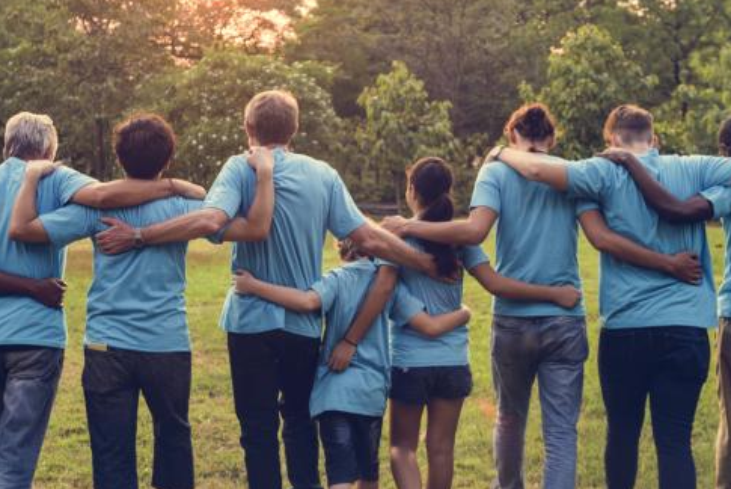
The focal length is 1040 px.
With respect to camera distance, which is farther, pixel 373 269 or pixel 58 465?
pixel 58 465

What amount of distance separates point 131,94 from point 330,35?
1678 centimetres

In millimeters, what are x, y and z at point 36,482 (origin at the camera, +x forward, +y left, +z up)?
(6707, 2124, -1533)

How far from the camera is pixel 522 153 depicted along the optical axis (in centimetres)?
519

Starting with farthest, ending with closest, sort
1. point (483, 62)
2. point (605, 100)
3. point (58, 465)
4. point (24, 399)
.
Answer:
point (483, 62) → point (605, 100) → point (58, 465) → point (24, 399)

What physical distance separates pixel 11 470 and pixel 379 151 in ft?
106

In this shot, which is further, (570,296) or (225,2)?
(225,2)

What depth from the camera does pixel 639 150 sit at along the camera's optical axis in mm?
5246

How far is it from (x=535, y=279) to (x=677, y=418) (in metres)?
0.94

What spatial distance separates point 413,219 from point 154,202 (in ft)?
4.20

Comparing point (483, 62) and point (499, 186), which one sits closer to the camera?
point (499, 186)

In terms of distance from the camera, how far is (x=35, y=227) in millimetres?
4647

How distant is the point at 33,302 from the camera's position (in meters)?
4.71

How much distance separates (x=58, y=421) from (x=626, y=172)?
524cm

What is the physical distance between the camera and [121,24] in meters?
32.5

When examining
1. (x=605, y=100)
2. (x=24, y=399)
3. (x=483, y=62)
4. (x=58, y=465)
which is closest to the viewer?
(x=24, y=399)

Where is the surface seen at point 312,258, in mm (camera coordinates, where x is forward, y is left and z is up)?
(5157, 263, -71)

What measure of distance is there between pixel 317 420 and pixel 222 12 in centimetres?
4506

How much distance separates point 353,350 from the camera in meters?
5.11

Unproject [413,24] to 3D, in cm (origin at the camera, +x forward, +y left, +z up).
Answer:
(4641, -217, 986)

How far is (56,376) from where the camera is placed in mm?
4773

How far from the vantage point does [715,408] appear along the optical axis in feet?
29.2

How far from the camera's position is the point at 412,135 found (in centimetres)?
3654
